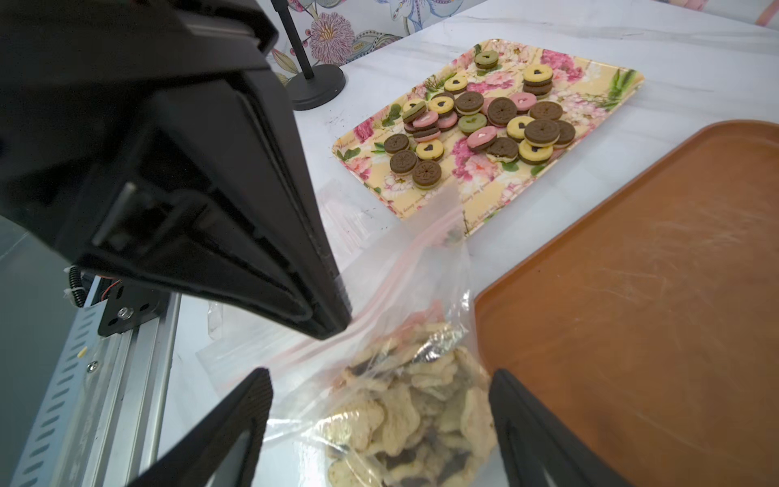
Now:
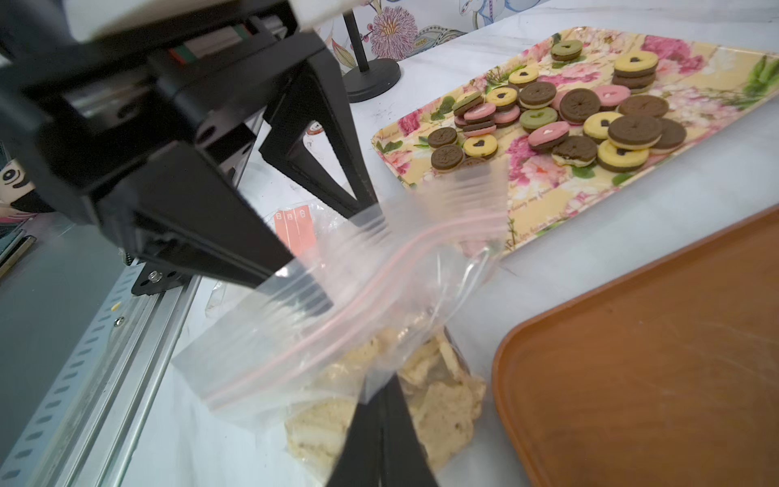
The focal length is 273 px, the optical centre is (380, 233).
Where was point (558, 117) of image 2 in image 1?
[487, 121]
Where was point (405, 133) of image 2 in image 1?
[361, 140]
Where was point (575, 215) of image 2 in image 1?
[509, 203]
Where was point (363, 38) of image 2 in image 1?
[303, 43]
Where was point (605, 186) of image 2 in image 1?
[527, 177]
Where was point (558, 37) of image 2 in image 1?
[478, 47]
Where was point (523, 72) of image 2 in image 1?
[455, 80]
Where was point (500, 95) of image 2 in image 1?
[440, 103]
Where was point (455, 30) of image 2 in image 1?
[388, 34]
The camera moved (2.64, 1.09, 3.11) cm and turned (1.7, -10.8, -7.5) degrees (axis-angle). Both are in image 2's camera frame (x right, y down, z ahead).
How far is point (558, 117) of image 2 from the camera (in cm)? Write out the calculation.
Same point in image 1: (487, 121)
Lens distortion: small, but non-square pixels can throw off triangulation
Depth by eye ≈ 25.7 cm
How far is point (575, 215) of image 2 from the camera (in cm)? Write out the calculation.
Same point in image 1: (509, 203)
Lens distortion: small
With the camera's turn undone = (509, 203) rotated by (-1.7, 10.8, 7.5) degrees = (581, 231)
Parallax in y = 231 - 215 = 16 px
Pixels from centre = 231 - 233 = -2 px
Depth = (focal length × move down - pixels from centre × move ahead) / parallax = (273 × 1.09 - (-2) × 3.11) / 16 = (297.57 - (-6.22)) / 16 = 303.79 / 16 = 19.0 cm
